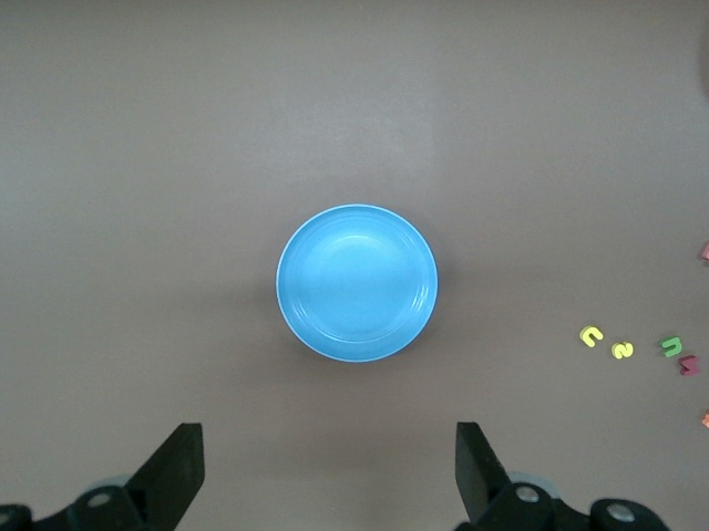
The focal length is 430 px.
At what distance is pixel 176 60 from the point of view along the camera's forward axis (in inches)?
19.80

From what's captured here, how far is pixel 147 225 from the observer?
533 mm

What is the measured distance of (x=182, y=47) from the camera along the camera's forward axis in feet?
1.64

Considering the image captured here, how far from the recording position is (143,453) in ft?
1.91

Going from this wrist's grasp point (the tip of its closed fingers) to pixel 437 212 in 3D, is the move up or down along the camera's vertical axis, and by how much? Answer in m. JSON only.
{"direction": "up", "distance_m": 0.134}

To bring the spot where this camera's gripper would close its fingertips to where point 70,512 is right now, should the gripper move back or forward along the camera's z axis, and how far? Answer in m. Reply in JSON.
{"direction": "back", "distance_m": 0.064}

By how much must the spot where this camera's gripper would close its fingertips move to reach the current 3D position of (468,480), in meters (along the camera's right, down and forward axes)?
(0.045, 0.004, -0.031)

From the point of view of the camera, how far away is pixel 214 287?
21.57 inches

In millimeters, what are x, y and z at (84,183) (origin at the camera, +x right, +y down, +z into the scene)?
(-336, -107, 523)

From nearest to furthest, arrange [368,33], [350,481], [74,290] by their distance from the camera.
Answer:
[368,33]
[74,290]
[350,481]

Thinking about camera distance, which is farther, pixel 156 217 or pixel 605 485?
pixel 605 485

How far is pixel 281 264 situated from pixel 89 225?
249 mm

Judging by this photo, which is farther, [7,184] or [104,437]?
[104,437]

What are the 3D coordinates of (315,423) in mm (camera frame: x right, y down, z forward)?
(-58, 207, 581)

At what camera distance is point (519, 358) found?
571 millimetres

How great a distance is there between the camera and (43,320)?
21.66 inches

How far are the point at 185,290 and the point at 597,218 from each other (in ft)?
1.75

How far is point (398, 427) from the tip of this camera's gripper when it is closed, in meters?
0.45

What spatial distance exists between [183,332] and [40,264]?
0.20 metres

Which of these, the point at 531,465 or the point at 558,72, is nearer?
the point at 558,72

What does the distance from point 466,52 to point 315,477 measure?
1.923 feet

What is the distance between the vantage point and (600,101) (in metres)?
0.52

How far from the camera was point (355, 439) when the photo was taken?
58.6 centimetres

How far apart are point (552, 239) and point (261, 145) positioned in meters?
0.38

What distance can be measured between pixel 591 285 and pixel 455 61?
13.09 inches

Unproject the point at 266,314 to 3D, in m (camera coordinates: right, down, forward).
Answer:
(-0.118, 0.057, 0.555)

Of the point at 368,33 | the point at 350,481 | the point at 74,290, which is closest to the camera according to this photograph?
the point at 368,33
